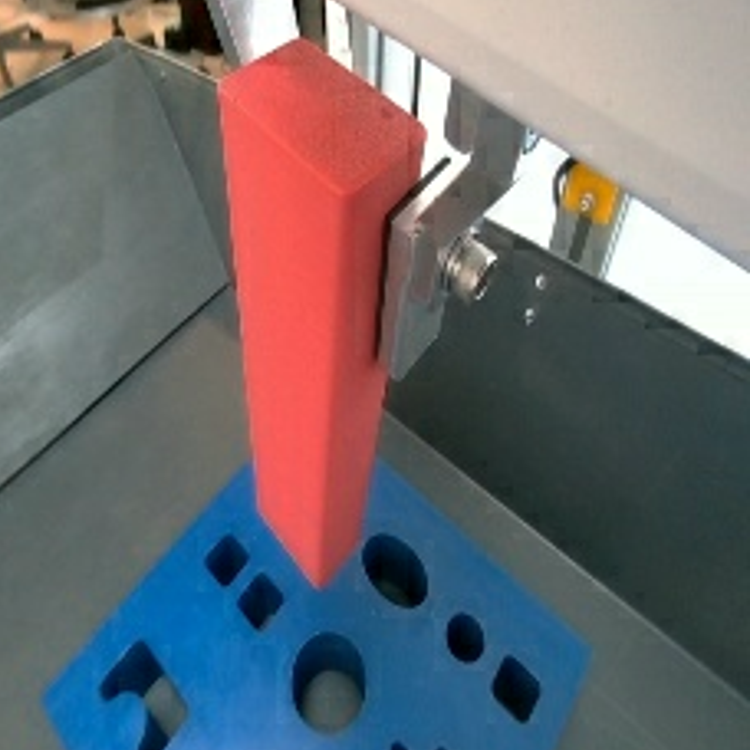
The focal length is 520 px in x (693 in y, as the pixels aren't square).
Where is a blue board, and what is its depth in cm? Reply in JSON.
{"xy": [225, 675], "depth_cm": 29.8}
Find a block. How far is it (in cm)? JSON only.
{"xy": [317, 159], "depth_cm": 10.4}
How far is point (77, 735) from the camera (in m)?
0.286
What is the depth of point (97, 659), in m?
0.306
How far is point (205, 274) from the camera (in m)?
0.541
